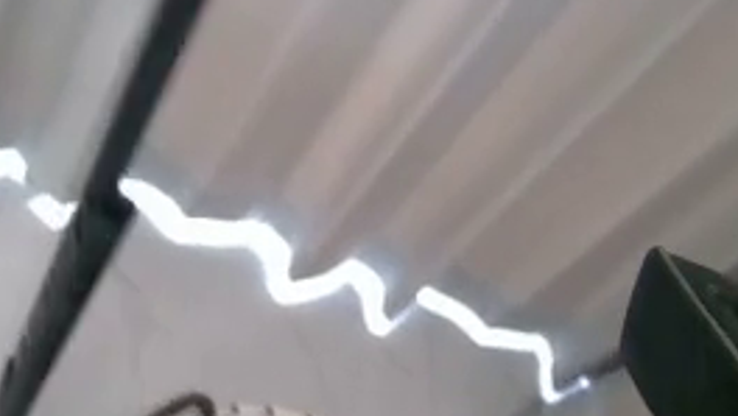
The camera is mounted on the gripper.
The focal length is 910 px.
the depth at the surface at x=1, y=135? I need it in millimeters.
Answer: approx. 1375 mm
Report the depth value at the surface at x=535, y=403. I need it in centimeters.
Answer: approx. 173.8 cm
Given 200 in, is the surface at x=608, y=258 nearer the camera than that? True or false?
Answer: true
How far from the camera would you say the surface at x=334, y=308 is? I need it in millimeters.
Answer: approx. 1647 mm
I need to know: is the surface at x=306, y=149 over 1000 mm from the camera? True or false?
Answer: true
